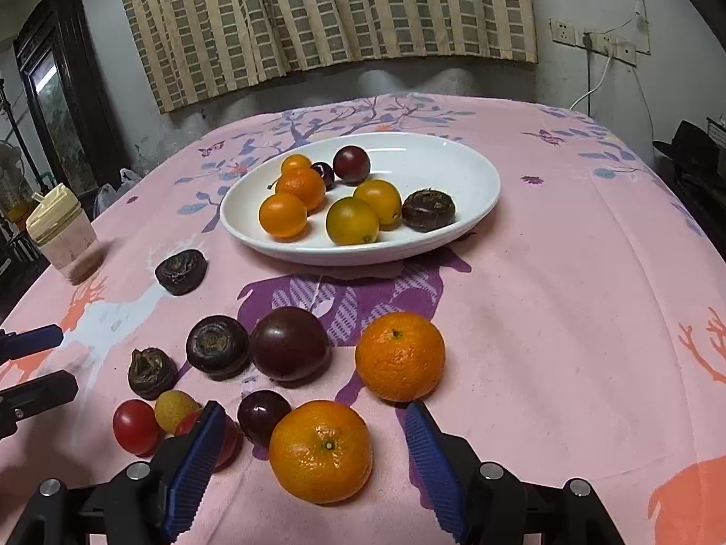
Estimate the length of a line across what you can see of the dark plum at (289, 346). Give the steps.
Actual size ~ 4.0 cm
Endpoints: (257, 368), (322, 325)
Apparent size = sqrt((322 - 257)**2 + (368 - 325)**2) = 78 px
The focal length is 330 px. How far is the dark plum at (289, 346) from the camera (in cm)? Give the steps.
Depth = focal length * actual size / apparent size = 330 * 4.0 / 78 = 16.9 cm
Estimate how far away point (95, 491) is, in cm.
6.7
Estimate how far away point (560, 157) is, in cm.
29.4
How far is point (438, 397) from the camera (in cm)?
15.2
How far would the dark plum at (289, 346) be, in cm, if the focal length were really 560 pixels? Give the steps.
Depth = focal length * actual size / apparent size = 560 * 4.0 / 78 = 28.7 cm
